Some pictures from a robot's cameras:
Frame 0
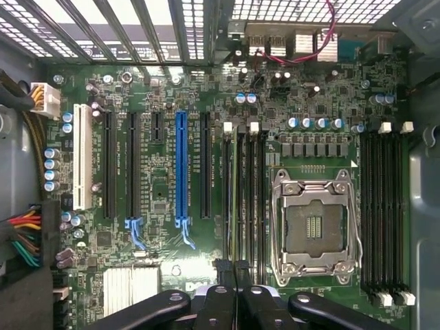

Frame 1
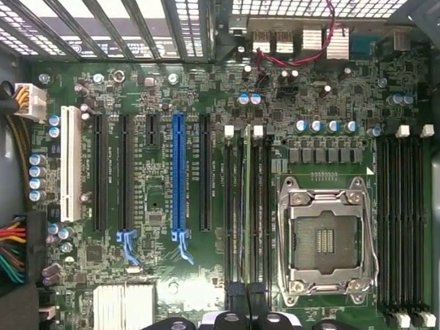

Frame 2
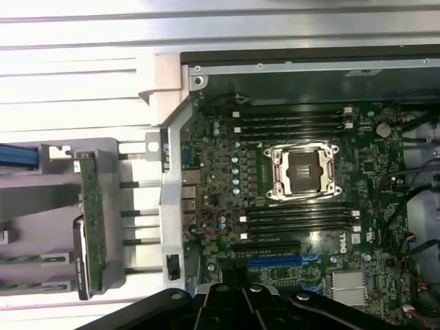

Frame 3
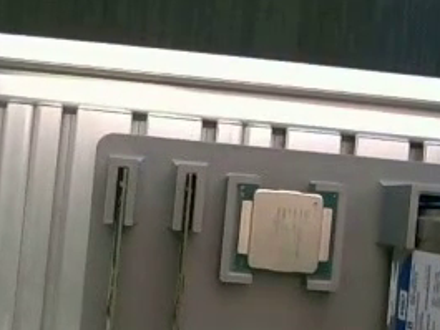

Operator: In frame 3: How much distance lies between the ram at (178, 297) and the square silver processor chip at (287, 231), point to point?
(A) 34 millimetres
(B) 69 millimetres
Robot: B
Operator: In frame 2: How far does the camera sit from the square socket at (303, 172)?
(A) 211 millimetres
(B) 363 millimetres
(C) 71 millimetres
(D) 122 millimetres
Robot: B
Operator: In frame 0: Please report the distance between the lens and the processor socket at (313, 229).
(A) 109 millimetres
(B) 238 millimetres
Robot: B
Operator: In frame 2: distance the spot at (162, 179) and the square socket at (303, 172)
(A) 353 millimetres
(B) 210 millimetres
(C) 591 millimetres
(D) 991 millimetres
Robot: B
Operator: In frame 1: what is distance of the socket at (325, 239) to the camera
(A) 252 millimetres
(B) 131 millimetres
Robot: A
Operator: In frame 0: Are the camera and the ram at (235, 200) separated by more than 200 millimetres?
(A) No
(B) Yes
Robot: B
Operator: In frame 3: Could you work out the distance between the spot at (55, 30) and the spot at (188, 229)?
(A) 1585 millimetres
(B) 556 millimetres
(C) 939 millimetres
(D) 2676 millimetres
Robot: C
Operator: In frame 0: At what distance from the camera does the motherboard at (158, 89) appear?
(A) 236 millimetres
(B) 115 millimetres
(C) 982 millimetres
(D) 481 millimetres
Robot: A
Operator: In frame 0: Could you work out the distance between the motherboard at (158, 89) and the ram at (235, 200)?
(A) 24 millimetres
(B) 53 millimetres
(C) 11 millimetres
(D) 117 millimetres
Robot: D
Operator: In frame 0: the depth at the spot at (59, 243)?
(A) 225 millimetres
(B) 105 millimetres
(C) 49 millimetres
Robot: A
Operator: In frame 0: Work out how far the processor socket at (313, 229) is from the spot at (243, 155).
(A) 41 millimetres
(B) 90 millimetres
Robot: B
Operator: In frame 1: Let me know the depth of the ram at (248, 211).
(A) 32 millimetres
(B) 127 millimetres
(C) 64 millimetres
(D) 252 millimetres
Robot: D
